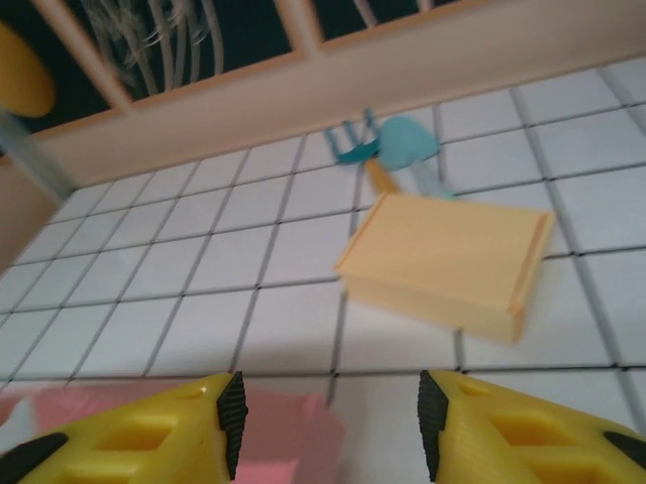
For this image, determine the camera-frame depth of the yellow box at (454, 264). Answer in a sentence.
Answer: The depth of the yellow box at (454, 264) is 30.9 cm.
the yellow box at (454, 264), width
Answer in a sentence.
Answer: The yellow box at (454, 264) measures 15.2 cm across.
